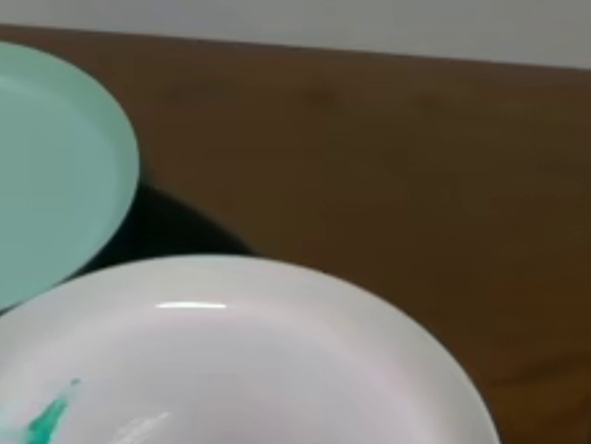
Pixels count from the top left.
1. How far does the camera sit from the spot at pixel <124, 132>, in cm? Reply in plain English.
The spot at pixel <124, 132> lies at roughly 38.3cm from the camera.
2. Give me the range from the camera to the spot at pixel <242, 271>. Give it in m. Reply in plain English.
From where the picture was taken, the spot at pixel <242, 271> is about 0.330m away.
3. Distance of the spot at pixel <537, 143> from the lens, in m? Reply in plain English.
The spot at pixel <537, 143> sits 0.530m from the camera.
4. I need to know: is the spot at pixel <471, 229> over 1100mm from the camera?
nope
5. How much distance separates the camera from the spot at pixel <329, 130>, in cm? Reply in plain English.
Relative to the camera, the spot at pixel <329, 130> sits at a depth of 50.7cm.
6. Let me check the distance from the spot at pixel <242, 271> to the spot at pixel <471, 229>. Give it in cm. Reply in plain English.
The spot at pixel <471, 229> lies at a distance from the spot at pixel <242, 271> of about 15.7cm.
